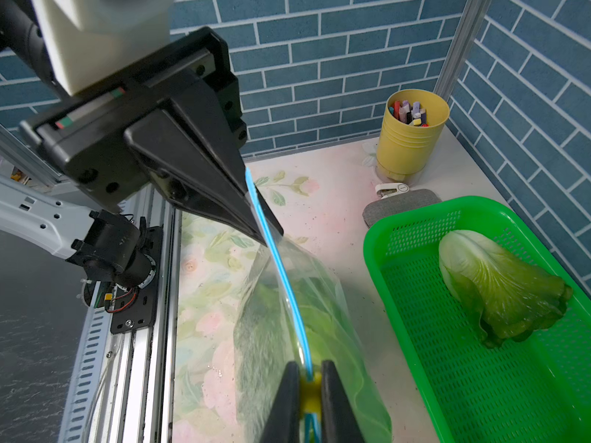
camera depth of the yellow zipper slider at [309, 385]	82 mm
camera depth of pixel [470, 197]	422 mm
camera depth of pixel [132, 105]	110 mm
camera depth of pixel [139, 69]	118 mm
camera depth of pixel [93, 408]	381 mm
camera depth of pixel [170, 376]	400 mm
